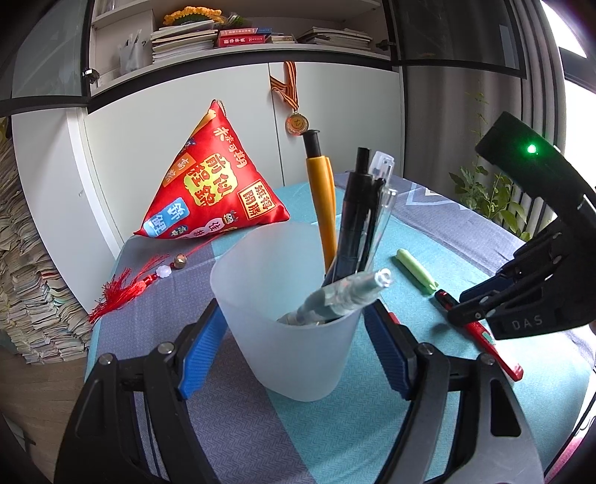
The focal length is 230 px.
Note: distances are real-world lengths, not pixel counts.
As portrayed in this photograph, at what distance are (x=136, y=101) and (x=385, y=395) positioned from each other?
68.6cm

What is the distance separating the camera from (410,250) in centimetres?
24.8

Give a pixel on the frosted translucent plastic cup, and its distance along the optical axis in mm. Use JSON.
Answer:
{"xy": [293, 360], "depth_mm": 90}

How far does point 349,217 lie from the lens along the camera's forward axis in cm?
8.6

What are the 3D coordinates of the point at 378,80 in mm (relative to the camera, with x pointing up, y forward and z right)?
(567, 615, 275)

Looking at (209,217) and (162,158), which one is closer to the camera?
(209,217)

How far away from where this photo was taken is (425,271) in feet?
0.654

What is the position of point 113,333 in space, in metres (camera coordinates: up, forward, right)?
(-0.096, 0.167, -0.198)

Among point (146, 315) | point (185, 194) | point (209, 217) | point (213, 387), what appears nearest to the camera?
point (213, 387)

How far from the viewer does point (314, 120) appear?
605 millimetres

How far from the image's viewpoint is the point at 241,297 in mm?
121

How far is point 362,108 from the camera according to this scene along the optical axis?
2.123 feet

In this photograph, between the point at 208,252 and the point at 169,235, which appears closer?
the point at 169,235

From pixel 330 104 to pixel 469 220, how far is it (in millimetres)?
526

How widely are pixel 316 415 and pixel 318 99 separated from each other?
0.706m

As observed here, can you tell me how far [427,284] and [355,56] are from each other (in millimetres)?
771

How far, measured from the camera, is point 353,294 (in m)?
0.074

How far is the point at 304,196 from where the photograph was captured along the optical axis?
0.402m
